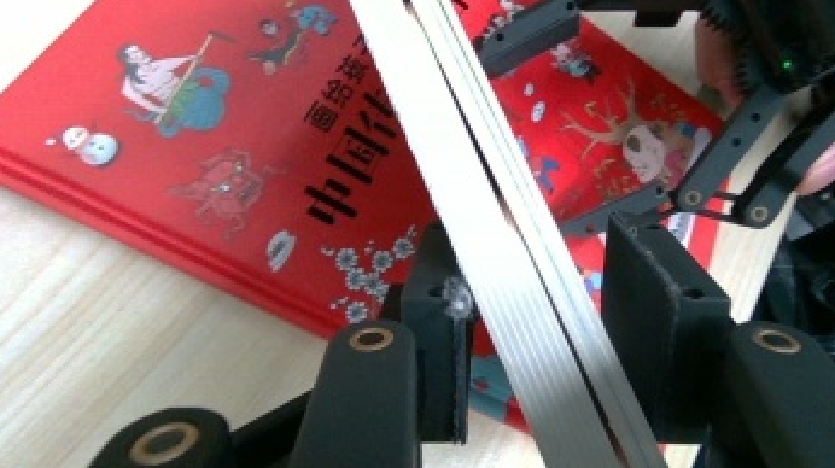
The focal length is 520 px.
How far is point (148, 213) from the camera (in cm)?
15.0
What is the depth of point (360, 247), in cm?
17.3
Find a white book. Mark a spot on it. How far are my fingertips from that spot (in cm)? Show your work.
Where the fingertips would meet: pixel (542, 250), depth ≈ 11.2 cm
White book: pixel (568, 379), depth ≈ 7.3 cm
Forward = object depth - fingertip depth = 7.3 - 11.2 = -3.9 cm
Right of the fingertips ≈ 0.0 cm
Down from the fingertips ≈ 1.6 cm
Straight-line distance = sqrt(forward^2 + right^2 + down^2) = sqrt((-3.9)^2 + 0.0^2 + 1.6^2) = 4.2 cm
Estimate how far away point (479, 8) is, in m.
0.217
